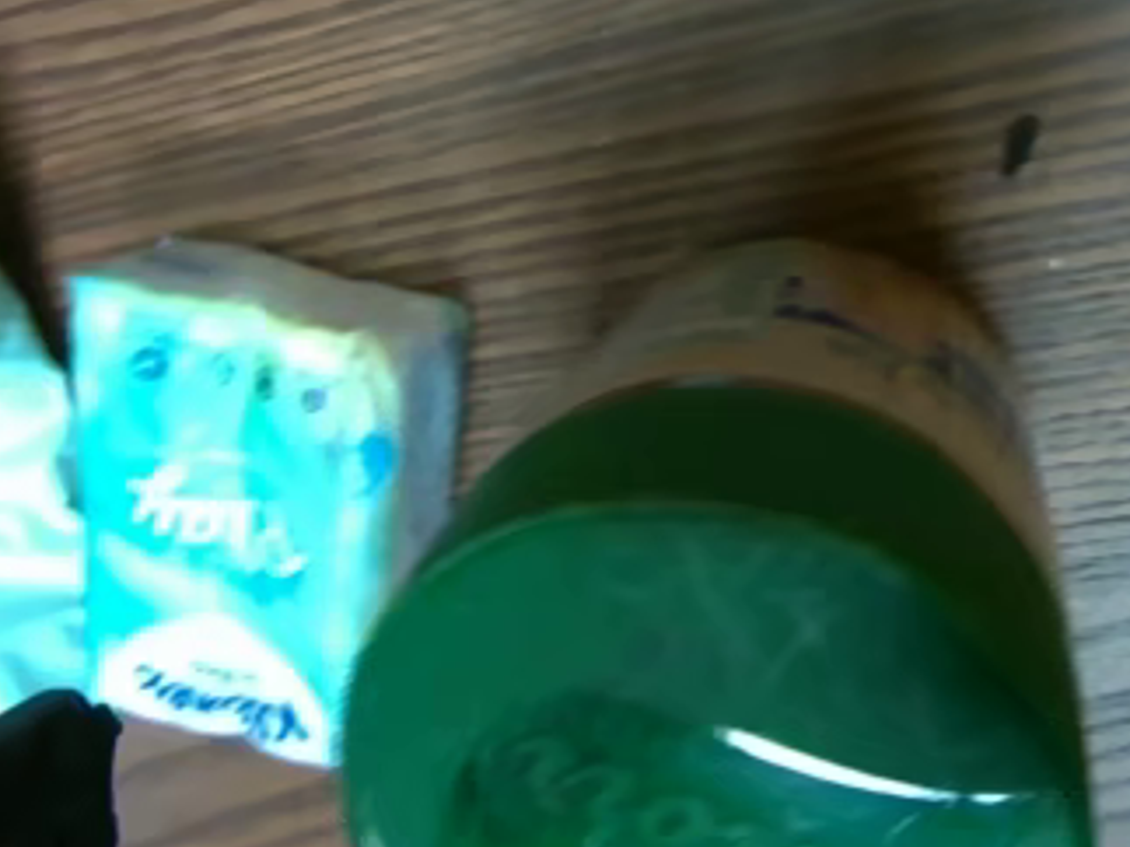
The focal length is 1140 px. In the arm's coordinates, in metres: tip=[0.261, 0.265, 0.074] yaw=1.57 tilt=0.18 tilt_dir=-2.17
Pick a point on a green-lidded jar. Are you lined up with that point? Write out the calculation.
Green-lidded jar: pixel (718, 750)
Going straight down, the gripper lands at: (701, 758)
Error right in the image ~ 0.002 m
Error up in the image ~ 0.004 m
Image right, in the arm's axes = (cos(yaw), sin(yaw)) = (cos(1.57), sin(1.57)) = (0.001, 1.000)
Image up, in the arm's axes = (-sin(yaw), cos(yaw)) = (-1.000, 0.001)
Move = error right * image right + error up * image up = 0.002 * (0.001, 1.000) + 0.004 * (-1.000, 0.001) = (-0.004, 0.002) m
Goal = tip + move = (0.261, 0.265) + (-0.004, 0.002) = (0.257, 0.267) m
Length of the move = sqrt((-0.004)**2 + 0.002**2) = 0.004 m
Lined up (within 0.02 m)? 0.004 < 0.02, so yes
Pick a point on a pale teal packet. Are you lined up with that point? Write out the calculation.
Pale teal packet: pixel (267, 369)
Going straight down, the gripper lands at: (701, 758)
Error right in the image ~ -0.069 m
Error up in the image ~ 0.011 m
Image right, in the arm's axes = (cos(yaw), sin(yaw)) = (cos(1.57), sin(1.57)) = (0.001, 1.000)
Image up, in the arm's axes = (-sin(yaw), cos(yaw)) = (-1.000, 0.001)
Move = error right * image right + error up * image up = -0.069 * (0.001, 1.000) + 0.011 * (-1.000, 0.001) = (-0.011, -0.069) m
Goal = tip + move = (0.261, 0.265) + (-0.011, -0.069) = (0.250, 0.196) m
Length of the move = sqrt((-0.011)**2 + (-0.069)**2) = 0.070 m
Lined up (within 0.02 m)? 0.070 >= 0.02, so no
